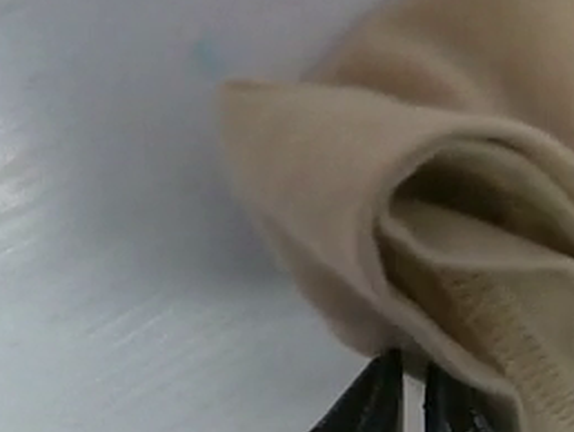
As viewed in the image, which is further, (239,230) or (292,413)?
(292,413)

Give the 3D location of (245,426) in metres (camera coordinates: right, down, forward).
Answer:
(-0.008, 0.042, 0.175)

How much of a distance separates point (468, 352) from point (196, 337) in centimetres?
4.9

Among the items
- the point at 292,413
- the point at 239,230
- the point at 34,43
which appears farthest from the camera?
the point at 292,413

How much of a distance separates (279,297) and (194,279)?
0.052ft

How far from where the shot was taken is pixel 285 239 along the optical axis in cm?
14.7

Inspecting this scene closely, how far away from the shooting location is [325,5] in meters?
0.136

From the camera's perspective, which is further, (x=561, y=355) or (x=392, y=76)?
(x=561, y=355)

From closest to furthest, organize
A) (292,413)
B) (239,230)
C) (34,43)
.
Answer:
(34,43), (239,230), (292,413)

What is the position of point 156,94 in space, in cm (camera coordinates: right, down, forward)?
(-1.9, -1.8, 13.8)

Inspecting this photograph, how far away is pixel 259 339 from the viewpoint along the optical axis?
0.165 metres

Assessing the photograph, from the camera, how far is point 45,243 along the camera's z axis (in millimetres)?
147

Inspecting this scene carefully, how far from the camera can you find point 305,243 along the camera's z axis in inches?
5.53

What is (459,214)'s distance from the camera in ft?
0.461

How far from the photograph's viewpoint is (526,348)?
156 millimetres

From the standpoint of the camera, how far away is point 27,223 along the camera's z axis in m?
0.145

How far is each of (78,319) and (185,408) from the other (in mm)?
29

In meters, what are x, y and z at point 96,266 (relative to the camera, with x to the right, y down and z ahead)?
(-0.030, 0.009, 0.151)

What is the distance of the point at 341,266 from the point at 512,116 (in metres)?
0.041

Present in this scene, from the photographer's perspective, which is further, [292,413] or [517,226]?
[292,413]

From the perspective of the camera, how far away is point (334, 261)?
5.29 inches

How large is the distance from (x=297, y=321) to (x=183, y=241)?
1.09 inches

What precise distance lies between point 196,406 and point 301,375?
0.067 ft
